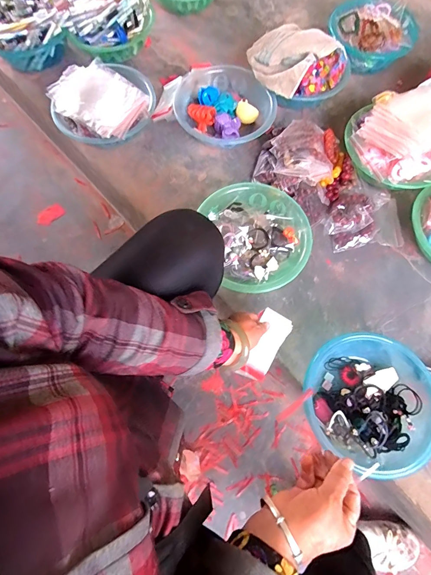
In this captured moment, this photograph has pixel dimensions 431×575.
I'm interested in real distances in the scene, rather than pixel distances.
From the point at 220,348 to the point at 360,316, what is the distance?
0.379m

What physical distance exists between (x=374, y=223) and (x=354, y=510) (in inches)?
21.66

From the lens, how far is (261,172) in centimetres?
74.2

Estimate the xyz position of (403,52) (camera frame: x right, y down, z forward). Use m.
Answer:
(0.484, -0.607, 0.827)

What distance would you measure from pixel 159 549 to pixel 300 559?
140mm

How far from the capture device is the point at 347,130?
721 mm

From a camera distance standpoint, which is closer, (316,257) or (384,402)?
(384,402)

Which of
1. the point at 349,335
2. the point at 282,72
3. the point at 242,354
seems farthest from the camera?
the point at 282,72

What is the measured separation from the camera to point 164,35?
897mm

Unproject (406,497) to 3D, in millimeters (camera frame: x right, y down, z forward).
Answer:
(338, 372, 567)

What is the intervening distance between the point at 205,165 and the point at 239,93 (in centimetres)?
22.5

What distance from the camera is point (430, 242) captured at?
64.5cm

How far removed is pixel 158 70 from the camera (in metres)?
0.882

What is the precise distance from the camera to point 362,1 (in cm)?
86.0

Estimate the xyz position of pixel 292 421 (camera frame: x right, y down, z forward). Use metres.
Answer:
(0.182, 0.317, 0.756)

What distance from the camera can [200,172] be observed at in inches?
30.30

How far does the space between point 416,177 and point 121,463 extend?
2.534 ft

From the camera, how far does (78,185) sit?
983 millimetres

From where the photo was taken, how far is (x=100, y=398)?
254mm

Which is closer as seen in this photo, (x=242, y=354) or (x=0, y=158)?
(x=242, y=354)

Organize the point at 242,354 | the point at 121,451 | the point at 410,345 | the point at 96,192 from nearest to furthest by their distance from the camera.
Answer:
the point at 121,451 < the point at 242,354 < the point at 410,345 < the point at 96,192

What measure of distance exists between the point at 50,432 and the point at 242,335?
30.1 centimetres

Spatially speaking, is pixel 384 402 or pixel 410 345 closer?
pixel 384 402
